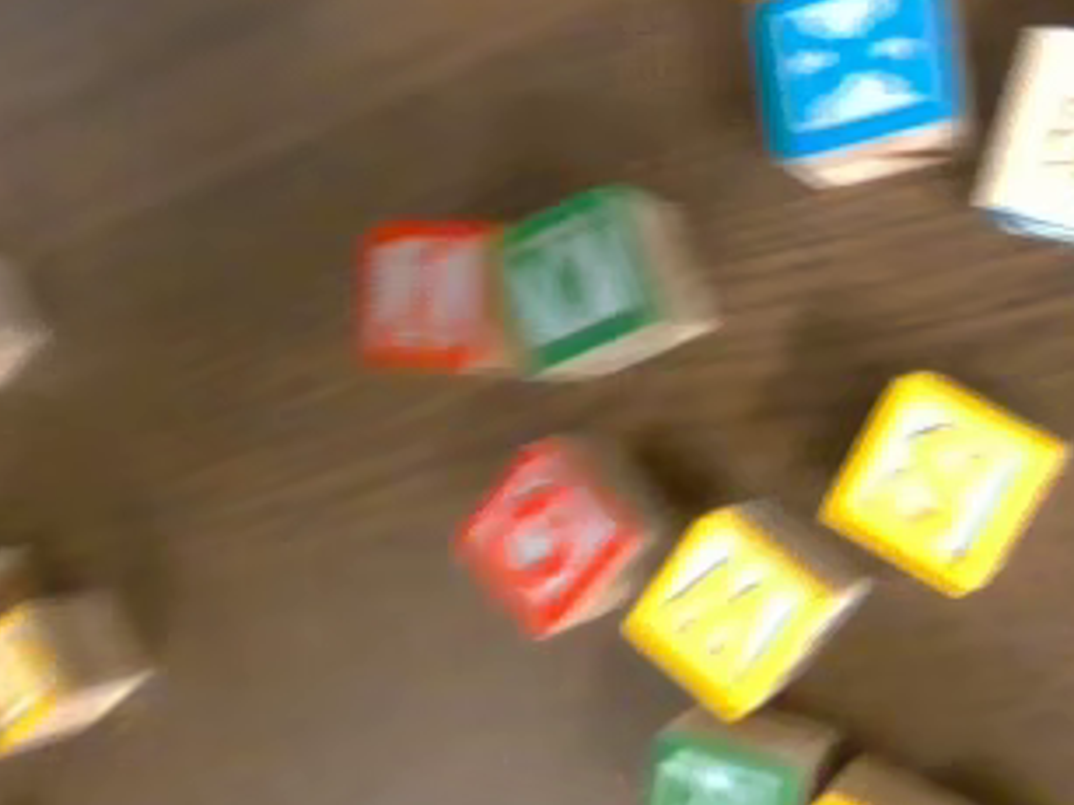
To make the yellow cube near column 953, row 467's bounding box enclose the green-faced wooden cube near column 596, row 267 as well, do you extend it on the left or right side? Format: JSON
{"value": "left"}

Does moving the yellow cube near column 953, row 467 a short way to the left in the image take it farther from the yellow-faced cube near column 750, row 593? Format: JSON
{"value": "no"}

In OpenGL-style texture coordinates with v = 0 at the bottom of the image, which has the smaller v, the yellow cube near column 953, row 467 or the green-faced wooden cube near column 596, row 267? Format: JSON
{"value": "the yellow cube"}

